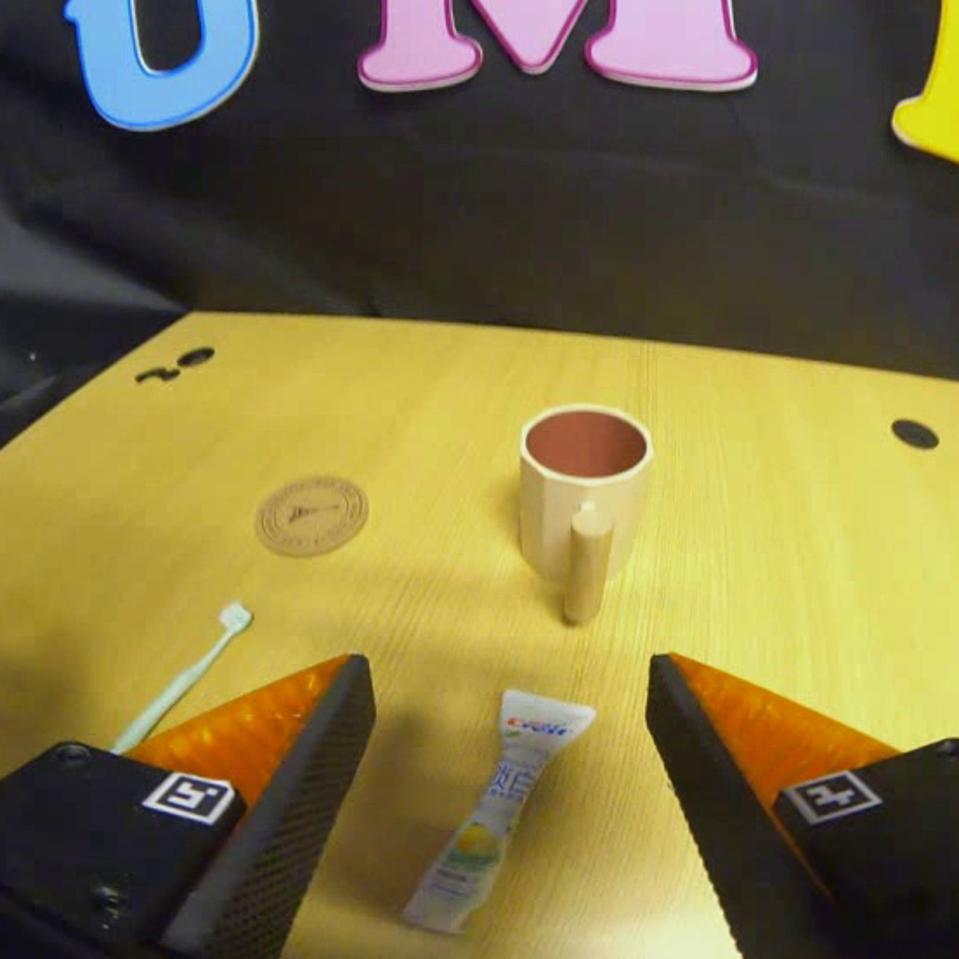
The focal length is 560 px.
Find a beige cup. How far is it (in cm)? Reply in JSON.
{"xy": [587, 446], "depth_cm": 36.9}
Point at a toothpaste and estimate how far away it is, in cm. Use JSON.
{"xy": [541, 724], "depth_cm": 25.3}
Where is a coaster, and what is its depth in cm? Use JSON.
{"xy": [309, 519], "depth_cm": 40.7}
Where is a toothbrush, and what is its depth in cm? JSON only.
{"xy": [233, 614], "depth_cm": 31.8}
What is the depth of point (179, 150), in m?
0.511
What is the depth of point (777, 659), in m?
0.282
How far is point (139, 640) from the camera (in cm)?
29.6
